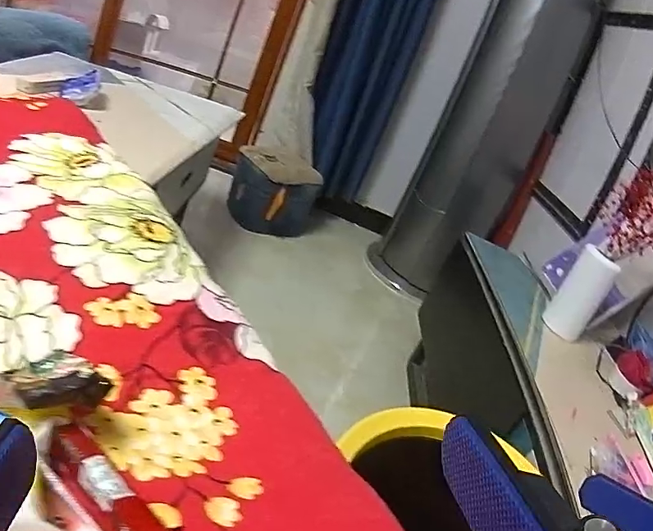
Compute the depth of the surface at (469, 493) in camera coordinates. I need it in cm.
approx. 9.9 cm
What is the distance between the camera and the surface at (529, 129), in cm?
approx. 170.8 cm
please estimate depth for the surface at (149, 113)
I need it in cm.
approx. 119.7 cm
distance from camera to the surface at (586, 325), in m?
approx. 1.008 m
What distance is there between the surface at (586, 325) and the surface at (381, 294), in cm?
approx. 91.0 cm
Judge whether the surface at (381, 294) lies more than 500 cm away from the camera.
nope
